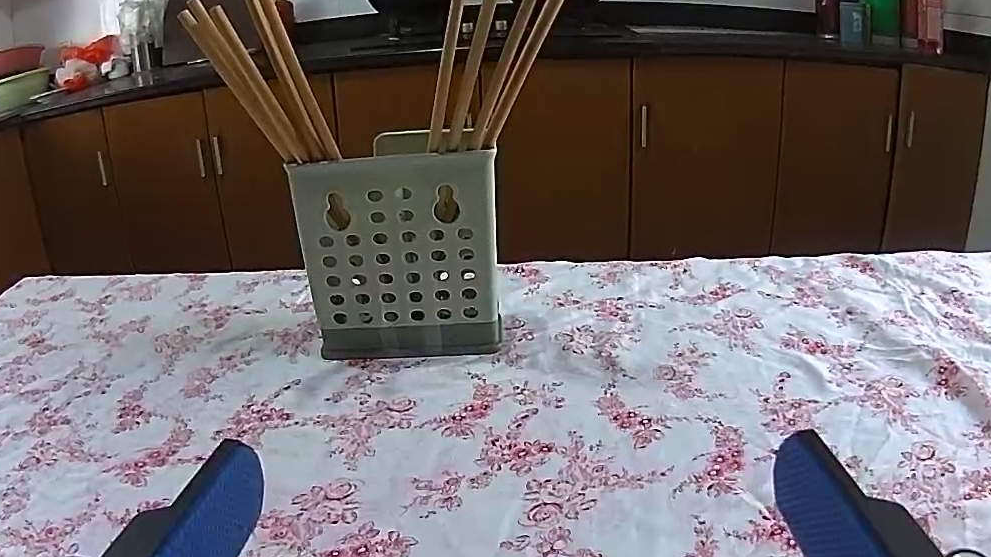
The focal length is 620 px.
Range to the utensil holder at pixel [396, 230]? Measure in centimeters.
roughly 37.3 cm

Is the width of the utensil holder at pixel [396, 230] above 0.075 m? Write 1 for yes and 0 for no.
1

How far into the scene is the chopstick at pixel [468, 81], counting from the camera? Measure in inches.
roughly 13.0 in

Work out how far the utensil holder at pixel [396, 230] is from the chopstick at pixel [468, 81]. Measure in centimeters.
roughly 10.2 cm

